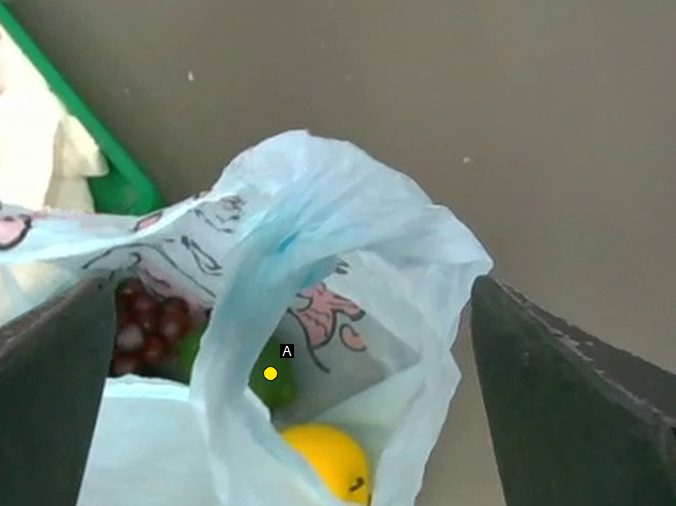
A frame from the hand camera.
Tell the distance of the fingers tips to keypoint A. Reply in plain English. 34 cm away.
